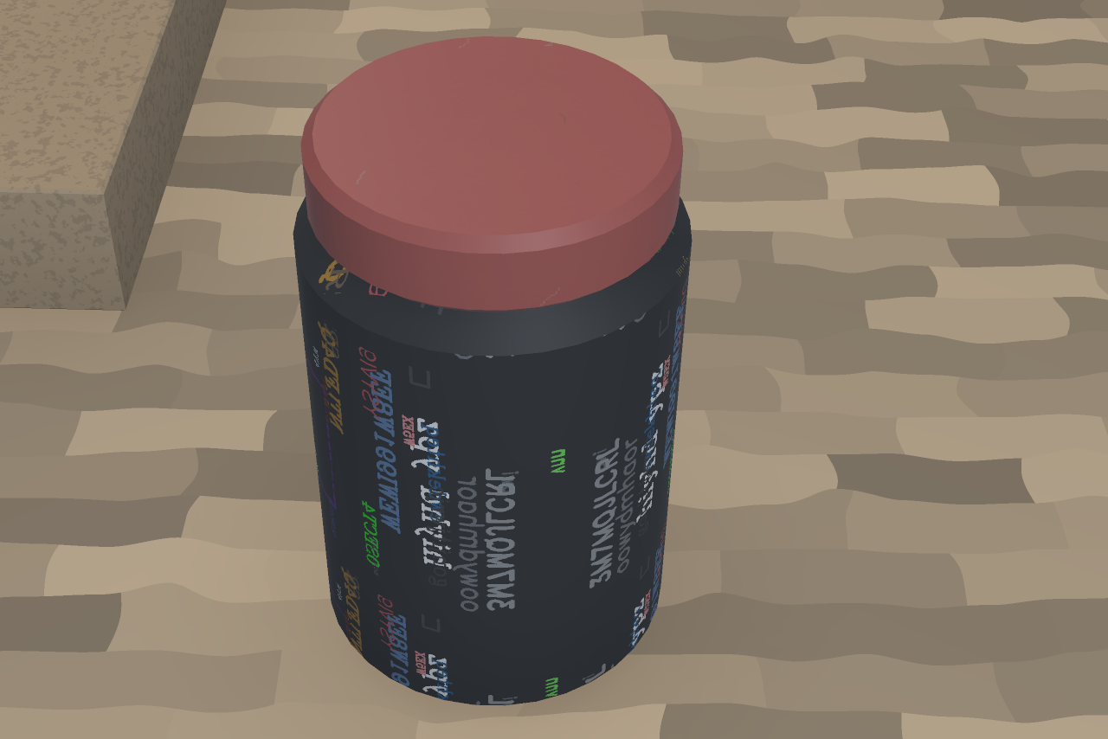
Give the 3D distance separating point (509, 240) and the jar @ (493, 360).

2.1 cm

Next, the distance between point (306, 465) and point (798, 305).

13.1 cm

which one is more distant the jar @ (493, 360) or point (81, 446)

Point (81, 446)

Between point (545, 587) and point (619, 560), how far is it?

1.6 cm

Point (306, 465) or point (545, 587), farther from camera?

Point (306, 465)

For this image, determine the depth of point (1016, 198).

46.2 cm

